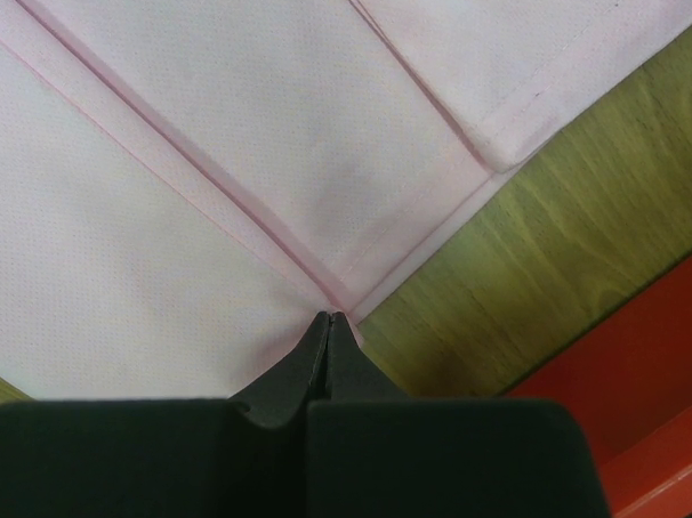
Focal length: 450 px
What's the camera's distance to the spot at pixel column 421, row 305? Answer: 170mm
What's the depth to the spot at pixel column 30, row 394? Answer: 171mm
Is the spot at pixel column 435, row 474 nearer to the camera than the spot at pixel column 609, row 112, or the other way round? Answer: the spot at pixel column 435, row 474
